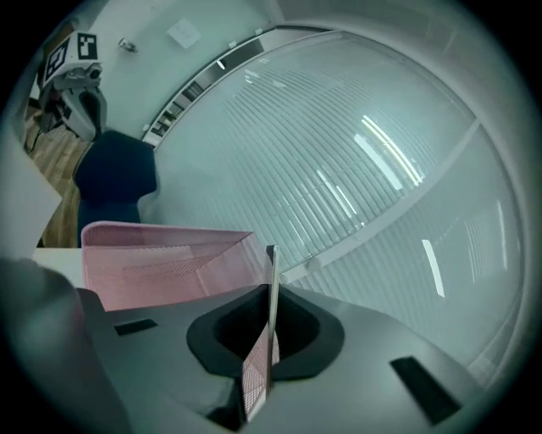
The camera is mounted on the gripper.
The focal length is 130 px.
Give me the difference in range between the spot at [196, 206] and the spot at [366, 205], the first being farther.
202mm
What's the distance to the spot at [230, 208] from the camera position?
424mm
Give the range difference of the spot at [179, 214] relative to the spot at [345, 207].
221mm
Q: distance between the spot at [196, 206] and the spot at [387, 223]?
646mm
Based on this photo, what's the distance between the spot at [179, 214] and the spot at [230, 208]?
313mm
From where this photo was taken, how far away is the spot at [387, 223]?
250mm
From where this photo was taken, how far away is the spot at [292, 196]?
356mm
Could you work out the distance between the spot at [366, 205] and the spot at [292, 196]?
200mm
